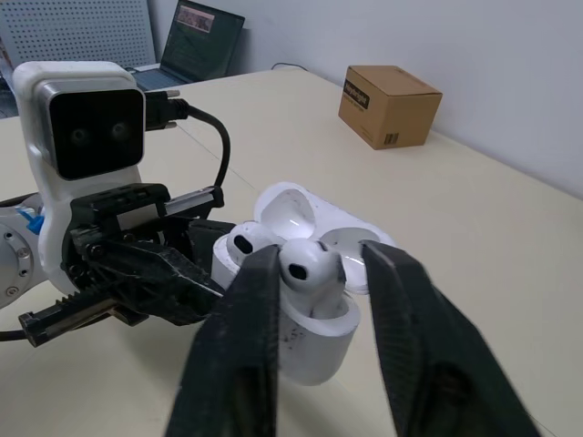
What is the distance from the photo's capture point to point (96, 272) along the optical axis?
154 millimetres

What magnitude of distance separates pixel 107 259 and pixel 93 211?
20 millimetres

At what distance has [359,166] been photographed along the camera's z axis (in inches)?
20.87

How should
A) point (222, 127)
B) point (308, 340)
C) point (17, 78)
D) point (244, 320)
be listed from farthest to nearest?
1. point (222, 127)
2. point (17, 78)
3. point (308, 340)
4. point (244, 320)

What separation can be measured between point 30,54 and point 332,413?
4.206 feet

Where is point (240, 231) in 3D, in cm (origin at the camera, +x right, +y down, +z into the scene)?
(-1.6, 0.4, 11.0)

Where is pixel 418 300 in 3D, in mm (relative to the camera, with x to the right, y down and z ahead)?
(24, 16, 69)

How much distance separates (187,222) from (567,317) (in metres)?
0.361

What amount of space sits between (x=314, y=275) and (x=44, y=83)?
132 mm

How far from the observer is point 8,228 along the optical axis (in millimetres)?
185

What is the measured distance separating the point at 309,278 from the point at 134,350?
22.4 centimetres

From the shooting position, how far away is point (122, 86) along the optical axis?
0.154 m

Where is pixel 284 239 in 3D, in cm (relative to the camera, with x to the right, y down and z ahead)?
(-0.3, 0.6, 11.2)

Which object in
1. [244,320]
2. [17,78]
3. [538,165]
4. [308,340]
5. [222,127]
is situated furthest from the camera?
[538,165]

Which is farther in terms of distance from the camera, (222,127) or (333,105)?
(333,105)

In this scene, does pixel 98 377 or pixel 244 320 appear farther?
pixel 98 377

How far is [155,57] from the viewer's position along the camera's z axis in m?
1.258

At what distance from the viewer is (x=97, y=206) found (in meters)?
0.145

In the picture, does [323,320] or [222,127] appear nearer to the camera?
[323,320]

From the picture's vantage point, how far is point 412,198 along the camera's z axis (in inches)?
18.86

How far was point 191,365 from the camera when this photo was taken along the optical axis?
0.060 m

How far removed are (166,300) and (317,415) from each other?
163 mm

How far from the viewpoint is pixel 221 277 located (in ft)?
0.363
